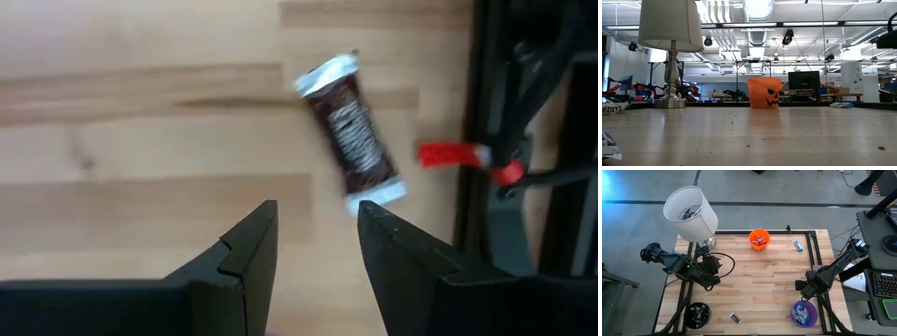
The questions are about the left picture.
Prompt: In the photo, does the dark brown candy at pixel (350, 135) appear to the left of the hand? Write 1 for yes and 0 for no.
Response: 0

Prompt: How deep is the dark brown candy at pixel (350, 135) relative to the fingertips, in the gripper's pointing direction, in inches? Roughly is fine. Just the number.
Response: 2

